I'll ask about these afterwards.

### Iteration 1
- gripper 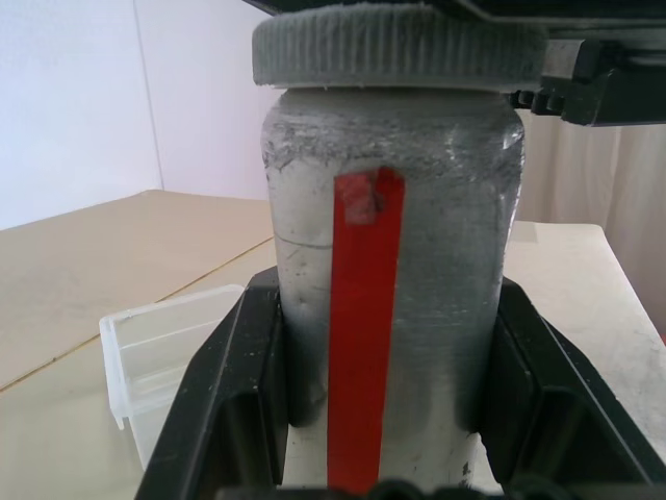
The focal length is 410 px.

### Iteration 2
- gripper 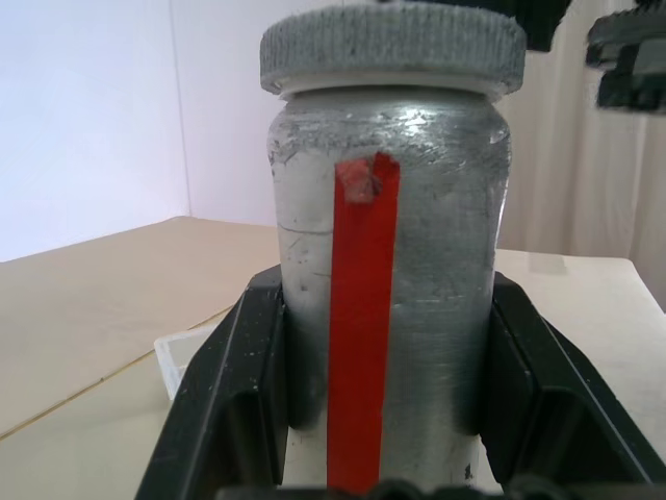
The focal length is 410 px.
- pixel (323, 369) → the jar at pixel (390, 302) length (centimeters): 2
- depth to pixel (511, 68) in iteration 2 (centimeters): 6
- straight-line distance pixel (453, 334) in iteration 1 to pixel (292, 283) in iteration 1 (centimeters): 3
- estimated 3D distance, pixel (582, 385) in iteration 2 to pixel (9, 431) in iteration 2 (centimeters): 32
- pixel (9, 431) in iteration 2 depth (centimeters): 25
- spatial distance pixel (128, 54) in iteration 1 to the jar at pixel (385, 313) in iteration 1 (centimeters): 92
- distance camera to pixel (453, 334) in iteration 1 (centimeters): 7
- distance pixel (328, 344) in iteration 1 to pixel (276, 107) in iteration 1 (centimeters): 4
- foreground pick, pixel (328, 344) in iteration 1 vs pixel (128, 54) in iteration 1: pixel (328, 344) in iteration 1
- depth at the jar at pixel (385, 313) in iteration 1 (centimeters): 6
